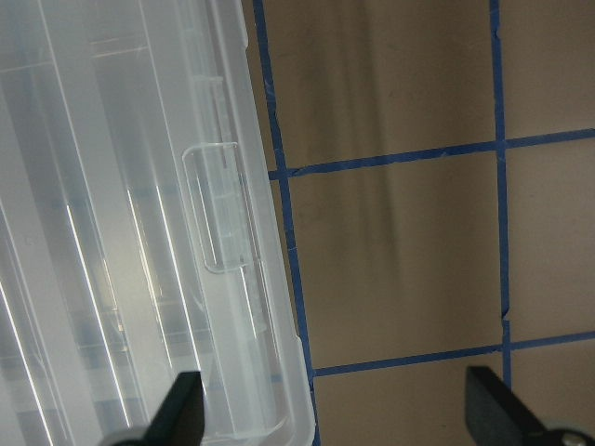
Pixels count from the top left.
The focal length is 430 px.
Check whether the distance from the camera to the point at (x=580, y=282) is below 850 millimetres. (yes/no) yes
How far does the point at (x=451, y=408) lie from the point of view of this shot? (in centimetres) 53.3
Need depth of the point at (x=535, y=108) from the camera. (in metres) 0.460
